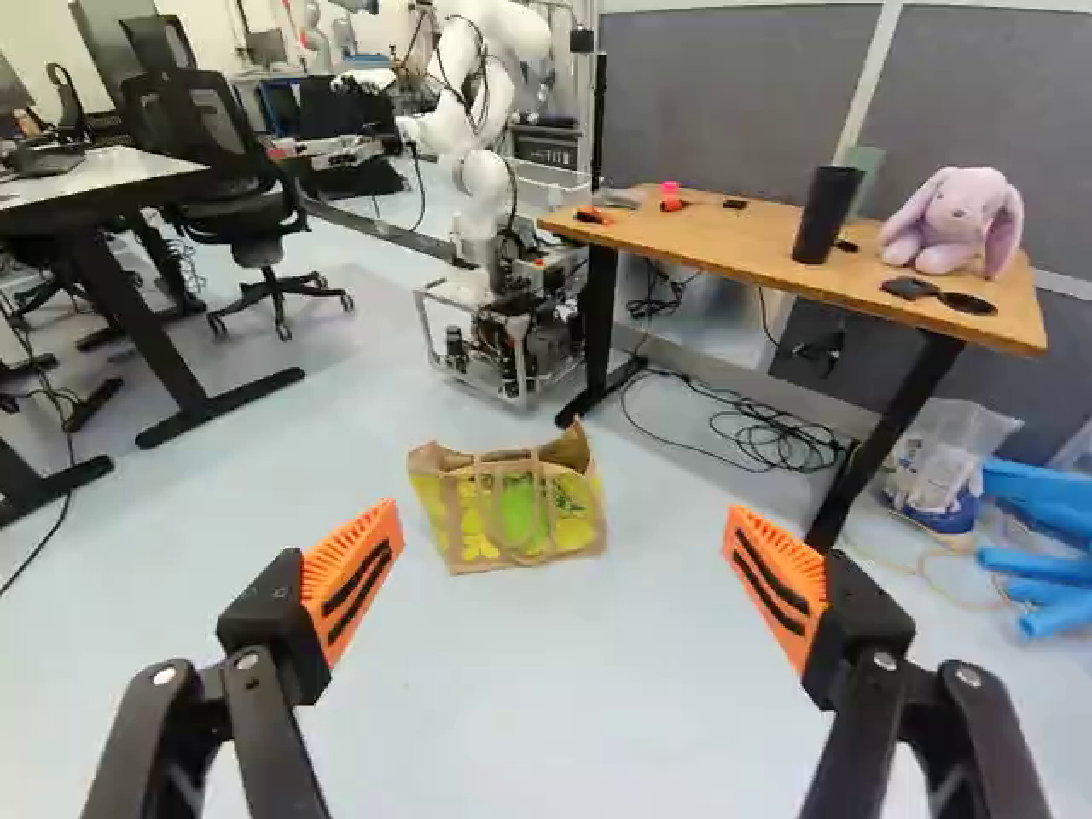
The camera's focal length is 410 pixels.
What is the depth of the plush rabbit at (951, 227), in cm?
79.7
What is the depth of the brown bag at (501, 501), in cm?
108.4
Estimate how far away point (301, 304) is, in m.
2.385
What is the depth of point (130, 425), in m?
1.558
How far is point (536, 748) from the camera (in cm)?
81.8
